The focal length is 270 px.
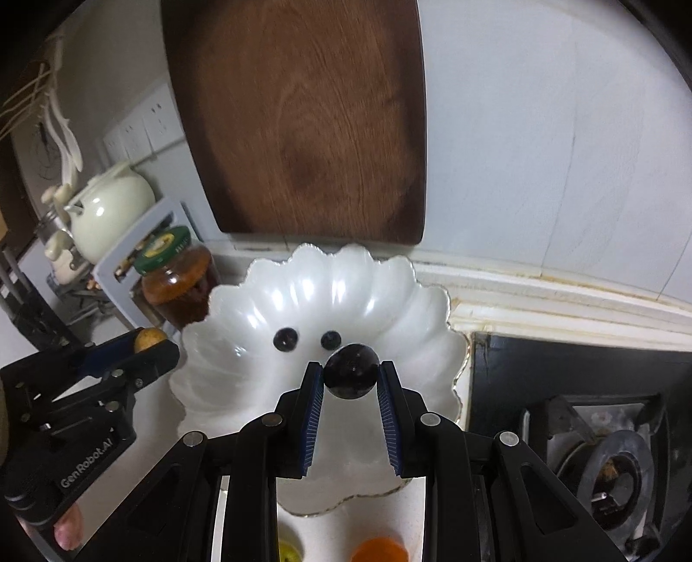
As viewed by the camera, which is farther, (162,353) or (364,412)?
(364,412)

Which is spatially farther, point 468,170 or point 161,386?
point 161,386

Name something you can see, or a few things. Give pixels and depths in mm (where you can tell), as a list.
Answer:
- blueberry (331, 340): 285 mm
- yellow-green fruit (289, 551)
- green-lidded jar (177, 281): 253 mm
- gas stove (606, 454)
- dark plum-like fruit (350, 371): 116 mm
- dark cherry (286, 338): 283 mm

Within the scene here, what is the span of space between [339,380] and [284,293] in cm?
22.2

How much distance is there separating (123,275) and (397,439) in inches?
14.06

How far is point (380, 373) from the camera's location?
11.4 cm

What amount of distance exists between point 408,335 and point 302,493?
187mm

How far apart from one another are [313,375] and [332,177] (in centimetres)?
19.1

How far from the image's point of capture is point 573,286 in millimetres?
252

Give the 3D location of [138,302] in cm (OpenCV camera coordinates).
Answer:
(-28.0, 0.7, 27.2)

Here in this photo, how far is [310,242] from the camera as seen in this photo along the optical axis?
0.341 meters

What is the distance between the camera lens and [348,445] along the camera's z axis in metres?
0.214

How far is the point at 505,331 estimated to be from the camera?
0.278 meters

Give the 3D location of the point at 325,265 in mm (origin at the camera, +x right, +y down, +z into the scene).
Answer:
(-29, -38, 324)

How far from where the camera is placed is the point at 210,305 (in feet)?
0.924

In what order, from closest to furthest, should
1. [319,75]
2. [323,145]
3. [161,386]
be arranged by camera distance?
[319,75]
[323,145]
[161,386]

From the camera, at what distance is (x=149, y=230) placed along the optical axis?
284mm

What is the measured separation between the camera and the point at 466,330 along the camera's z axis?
0.951ft
